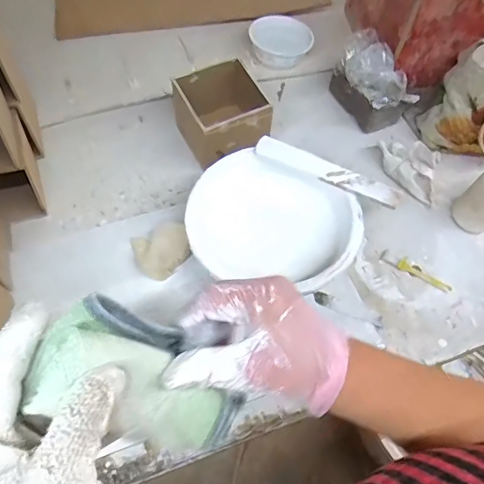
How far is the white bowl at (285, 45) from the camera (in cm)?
83.0
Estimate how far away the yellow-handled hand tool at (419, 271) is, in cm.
65.3
